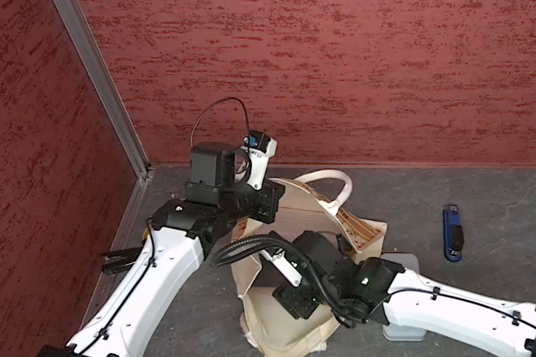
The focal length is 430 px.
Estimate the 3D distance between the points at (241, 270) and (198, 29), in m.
0.531
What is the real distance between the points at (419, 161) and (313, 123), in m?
0.333
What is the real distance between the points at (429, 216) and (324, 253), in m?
0.584
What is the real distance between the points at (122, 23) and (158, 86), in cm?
16.1
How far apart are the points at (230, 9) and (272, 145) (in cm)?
37.8
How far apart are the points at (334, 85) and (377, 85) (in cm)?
10.3
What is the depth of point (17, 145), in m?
0.773
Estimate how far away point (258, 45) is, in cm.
96.8
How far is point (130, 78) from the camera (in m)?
1.046
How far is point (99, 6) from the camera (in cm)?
91.2
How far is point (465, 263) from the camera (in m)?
1.041
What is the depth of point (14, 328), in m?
0.768
